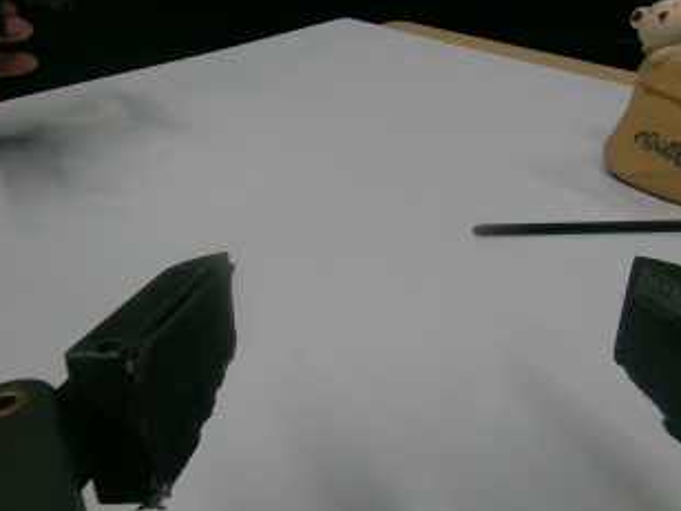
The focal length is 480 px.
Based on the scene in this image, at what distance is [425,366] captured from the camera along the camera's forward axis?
0.20 meters

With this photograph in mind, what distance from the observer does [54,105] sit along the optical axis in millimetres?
495

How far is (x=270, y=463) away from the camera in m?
0.17

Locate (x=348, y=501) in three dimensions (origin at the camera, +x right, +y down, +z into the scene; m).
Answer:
(0.003, 0.081, 0.159)

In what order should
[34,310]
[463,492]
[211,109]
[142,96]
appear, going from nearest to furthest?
[463,492]
[34,310]
[211,109]
[142,96]

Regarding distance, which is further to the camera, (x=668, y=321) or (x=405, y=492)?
(x=405, y=492)

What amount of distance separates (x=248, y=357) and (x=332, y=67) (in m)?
0.39

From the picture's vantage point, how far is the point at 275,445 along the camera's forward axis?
0.18m

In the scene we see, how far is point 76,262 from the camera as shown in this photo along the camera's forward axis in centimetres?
28.2

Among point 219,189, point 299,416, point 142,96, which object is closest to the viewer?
point 299,416

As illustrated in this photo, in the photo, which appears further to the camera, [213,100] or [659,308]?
[213,100]

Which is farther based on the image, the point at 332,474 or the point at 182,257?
the point at 182,257

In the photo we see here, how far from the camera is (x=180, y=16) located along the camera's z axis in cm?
107.7

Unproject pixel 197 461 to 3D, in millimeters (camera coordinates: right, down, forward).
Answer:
(-51, 74, 177)

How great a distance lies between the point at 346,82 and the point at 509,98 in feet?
0.52

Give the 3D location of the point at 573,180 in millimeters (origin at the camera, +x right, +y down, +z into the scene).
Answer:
(149, -48, 296)

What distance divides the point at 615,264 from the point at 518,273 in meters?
0.05

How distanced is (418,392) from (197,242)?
0.531 ft

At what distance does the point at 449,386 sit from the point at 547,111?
28.6 centimetres

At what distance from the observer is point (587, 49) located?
144.4 centimetres

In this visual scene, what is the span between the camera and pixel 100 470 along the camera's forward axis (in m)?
0.07

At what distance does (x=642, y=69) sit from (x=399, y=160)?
15.7cm

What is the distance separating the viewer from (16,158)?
40.2cm
